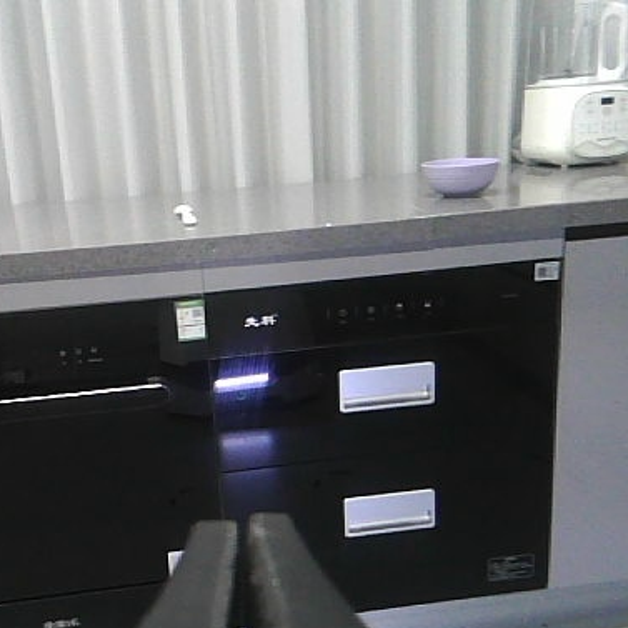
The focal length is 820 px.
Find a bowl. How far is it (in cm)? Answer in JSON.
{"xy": [452, 175], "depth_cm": 139.2}
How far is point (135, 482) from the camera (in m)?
1.351
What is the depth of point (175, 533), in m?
1.392
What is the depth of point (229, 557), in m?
0.103
